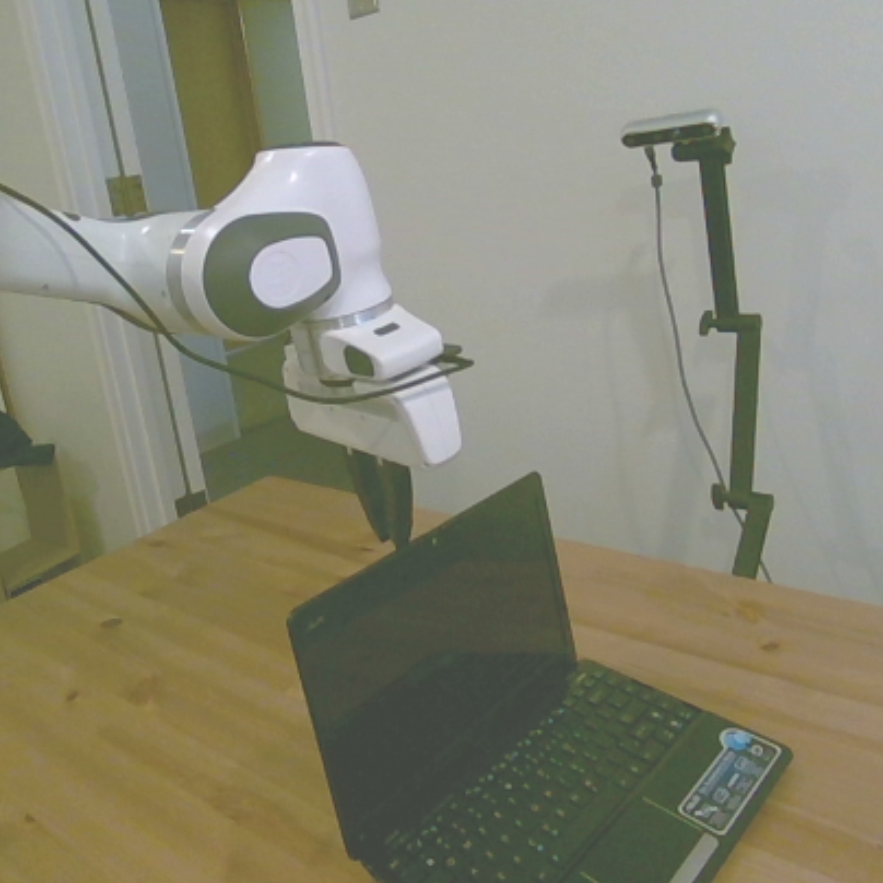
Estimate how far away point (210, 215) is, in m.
0.602
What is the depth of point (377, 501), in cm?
76.5
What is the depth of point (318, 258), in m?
0.609
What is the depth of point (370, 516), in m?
0.769
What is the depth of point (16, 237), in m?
0.574
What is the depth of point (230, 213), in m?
0.592
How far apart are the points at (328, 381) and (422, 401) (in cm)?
9.6
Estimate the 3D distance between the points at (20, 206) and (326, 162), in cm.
21.3
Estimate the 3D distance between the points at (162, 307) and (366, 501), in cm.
25.5
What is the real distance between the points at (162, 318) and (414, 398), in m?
0.196
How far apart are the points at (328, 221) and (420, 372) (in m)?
0.131
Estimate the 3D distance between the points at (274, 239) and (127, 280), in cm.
13.6
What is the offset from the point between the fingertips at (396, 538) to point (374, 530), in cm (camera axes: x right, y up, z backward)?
-2.0, 0.8, -0.1
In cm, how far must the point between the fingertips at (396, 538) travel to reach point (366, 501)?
4.4
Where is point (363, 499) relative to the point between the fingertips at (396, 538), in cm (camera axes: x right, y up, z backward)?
-2.9, 3.6, 0.4
